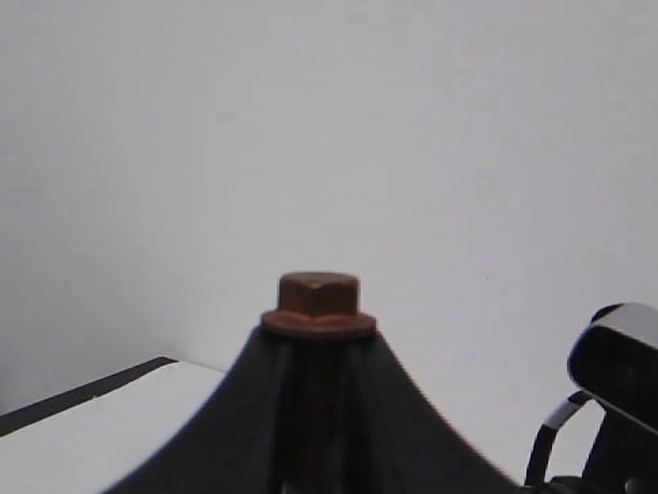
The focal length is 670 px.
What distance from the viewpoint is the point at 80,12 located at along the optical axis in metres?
0.800

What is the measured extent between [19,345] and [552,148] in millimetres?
784

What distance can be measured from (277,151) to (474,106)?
221mm

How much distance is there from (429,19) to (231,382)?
0.600 meters

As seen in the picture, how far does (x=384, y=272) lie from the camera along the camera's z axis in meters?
0.720

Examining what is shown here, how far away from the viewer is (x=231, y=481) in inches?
2.87

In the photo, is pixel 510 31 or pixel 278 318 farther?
pixel 510 31

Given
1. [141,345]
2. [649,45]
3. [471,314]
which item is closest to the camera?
[649,45]

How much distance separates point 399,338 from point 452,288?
0.084 meters

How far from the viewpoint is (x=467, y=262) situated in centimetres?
68.1

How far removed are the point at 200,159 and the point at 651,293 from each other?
0.491 meters

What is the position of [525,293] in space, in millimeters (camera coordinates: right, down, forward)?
(191, 45, 665)

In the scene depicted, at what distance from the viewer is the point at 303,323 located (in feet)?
0.374

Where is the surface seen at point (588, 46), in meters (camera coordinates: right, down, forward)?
(0.227, -0.176, 0.589)

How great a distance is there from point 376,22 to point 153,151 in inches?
12.55

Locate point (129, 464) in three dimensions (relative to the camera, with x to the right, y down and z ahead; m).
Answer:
(-0.177, 0.193, 0.607)

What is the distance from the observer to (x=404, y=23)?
647mm

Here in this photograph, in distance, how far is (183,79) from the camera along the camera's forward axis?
0.763 meters

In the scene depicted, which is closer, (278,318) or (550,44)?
(278,318)

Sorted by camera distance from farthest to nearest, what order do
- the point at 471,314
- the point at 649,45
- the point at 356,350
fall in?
the point at 471,314
the point at 649,45
the point at 356,350

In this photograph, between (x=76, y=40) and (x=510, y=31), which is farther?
(x=76, y=40)

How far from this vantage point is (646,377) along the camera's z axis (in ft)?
0.617

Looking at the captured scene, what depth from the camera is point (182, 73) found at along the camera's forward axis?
30.00 inches
